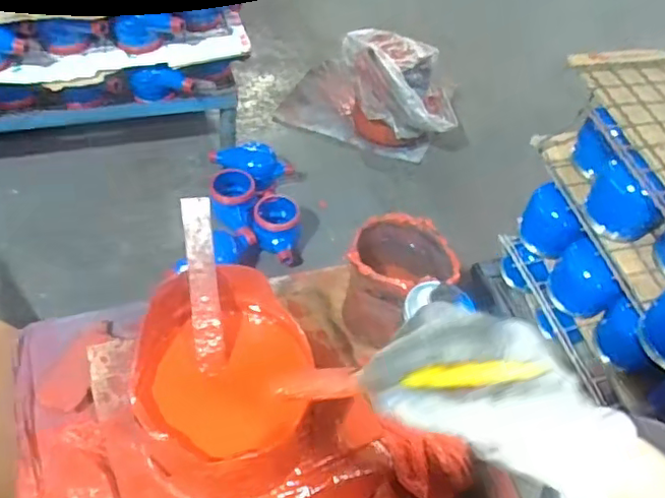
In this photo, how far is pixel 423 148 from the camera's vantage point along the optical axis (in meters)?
1.34

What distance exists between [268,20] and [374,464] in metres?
1.19

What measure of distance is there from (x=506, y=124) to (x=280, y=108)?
513 mm

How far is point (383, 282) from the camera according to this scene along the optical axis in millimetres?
608

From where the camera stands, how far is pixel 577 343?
2.656 ft

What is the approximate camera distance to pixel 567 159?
2.625 ft

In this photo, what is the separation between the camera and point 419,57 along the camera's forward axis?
3.870ft

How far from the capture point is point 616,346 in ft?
2.44

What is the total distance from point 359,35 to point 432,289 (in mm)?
841

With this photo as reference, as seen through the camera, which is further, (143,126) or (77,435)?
(143,126)

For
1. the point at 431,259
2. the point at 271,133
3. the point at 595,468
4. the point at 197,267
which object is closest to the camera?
the point at 595,468

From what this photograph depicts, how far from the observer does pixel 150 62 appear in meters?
1.06

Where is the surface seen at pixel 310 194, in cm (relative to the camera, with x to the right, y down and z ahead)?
(-4.4, -10.8, 120.1)

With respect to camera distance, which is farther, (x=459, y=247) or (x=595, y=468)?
(x=459, y=247)

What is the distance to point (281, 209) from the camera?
107.8cm

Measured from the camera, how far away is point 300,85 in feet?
4.79

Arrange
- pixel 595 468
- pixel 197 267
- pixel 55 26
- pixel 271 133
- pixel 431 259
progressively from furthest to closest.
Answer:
1. pixel 271 133
2. pixel 55 26
3. pixel 431 259
4. pixel 197 267
5. pixel 595 468

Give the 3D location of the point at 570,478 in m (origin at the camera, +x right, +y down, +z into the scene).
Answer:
(0.131, 0.126, 0.332)

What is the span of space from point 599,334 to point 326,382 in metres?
0.53

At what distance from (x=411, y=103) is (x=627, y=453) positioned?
0.90m

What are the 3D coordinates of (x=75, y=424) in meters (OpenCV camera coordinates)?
(-0.252, 0.172, 0.591)

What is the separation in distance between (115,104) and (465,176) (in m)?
0.75

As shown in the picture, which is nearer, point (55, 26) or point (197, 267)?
point (197, 267)
